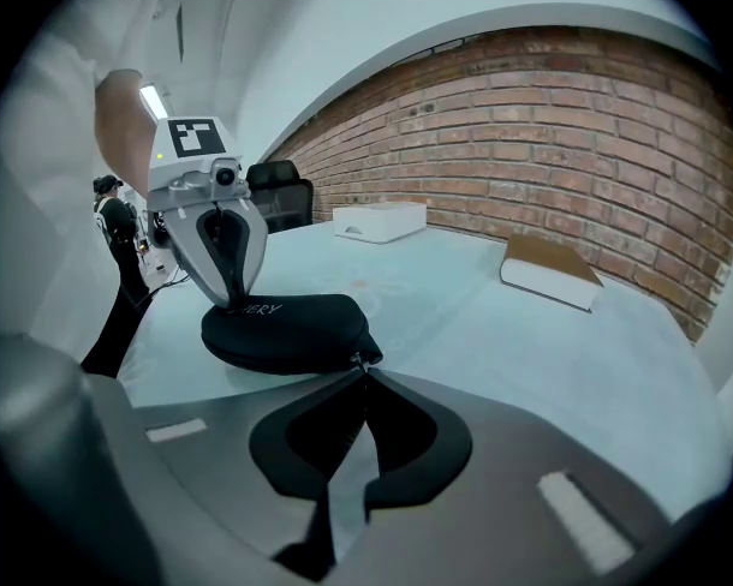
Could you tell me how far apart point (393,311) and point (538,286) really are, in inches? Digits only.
9.5

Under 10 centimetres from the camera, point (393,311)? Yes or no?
no

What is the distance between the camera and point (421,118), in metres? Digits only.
0.501

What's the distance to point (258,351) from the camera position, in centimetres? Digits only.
11.4

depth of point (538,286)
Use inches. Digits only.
8.8

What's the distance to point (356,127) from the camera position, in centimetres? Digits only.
72.9

